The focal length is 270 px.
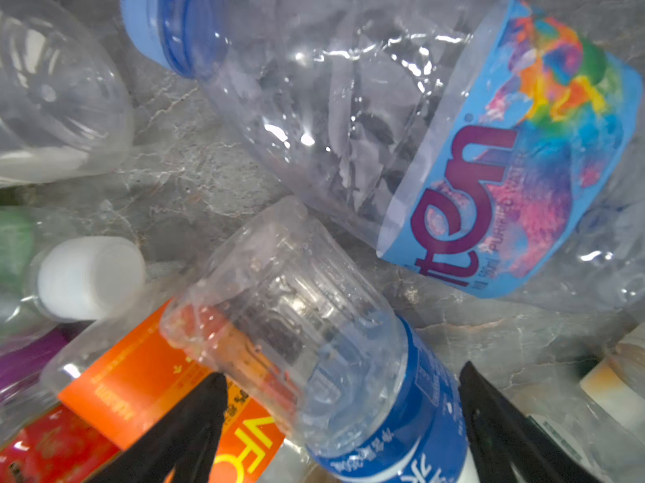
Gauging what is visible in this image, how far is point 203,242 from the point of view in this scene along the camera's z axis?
0.481 feet

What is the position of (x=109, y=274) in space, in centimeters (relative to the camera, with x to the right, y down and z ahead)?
(-8.6, 1.2, 11.8)

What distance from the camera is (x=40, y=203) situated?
0.149 metres

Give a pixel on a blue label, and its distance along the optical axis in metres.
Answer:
(410, 426), 0.094 metres

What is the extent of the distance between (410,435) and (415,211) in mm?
72

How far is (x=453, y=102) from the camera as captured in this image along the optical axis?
0.078m

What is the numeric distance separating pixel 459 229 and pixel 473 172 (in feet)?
0.058

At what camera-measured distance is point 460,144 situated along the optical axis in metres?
0.079

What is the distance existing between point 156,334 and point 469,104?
13.2 cm

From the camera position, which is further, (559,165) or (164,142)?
(164,142)

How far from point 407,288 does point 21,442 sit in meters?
0.185

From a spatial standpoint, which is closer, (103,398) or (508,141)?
(508,141)

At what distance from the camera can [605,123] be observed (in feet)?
0.229

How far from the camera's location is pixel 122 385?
10.6cm

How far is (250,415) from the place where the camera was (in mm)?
121

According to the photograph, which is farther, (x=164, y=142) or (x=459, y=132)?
(x=164, y=142)

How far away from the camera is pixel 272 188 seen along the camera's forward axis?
137 mm

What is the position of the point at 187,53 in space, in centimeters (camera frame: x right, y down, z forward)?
(-4.1, -5.5, 8.6)
